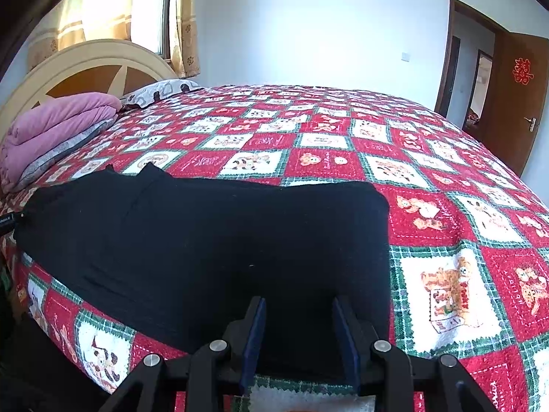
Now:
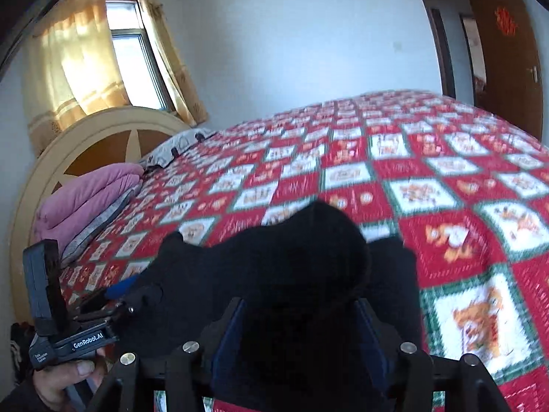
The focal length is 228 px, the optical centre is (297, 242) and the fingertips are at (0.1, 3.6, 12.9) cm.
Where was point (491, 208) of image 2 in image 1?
[464, 198]
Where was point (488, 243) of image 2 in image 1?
[459, 223]
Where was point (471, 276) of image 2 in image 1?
[440, 246]
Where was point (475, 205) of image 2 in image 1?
[448, 192]
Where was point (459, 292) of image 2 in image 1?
[427, 257]
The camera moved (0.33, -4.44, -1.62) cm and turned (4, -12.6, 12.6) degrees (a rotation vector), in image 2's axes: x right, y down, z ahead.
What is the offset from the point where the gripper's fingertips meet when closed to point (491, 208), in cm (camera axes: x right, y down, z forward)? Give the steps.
Same point in image 1: (464, 198)
Lens distortion: too large to triangulate
Estimated depth ≈ 18.5 cm
Right of the camera ≈ 21.8 cm
Down from the camera ≈ -3.9 cm
Offset = (right, down, depth) - fingertips = (21.8, -3.9, 18.5) - (0.1, 3.6, 12.9) = (21.7, -7.5, 5.6) cm
Between the fingers? no
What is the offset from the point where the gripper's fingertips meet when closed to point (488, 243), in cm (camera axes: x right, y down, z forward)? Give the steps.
Same point in image 1: (459, 223)
Lens distortion: too large to triangulate
Estimated depth ≈ 15.5 cm
Right of the camera ≈ 17.6 cm
Down from the camera ≈ 0.1 cm
Offset = (right, down, depth) - fingertips = (17.6, 0.1, 15.5) - (0.1, 3.6, 12.9) = (17.5, -3.5, 2.6) cm
Between the fingers? no
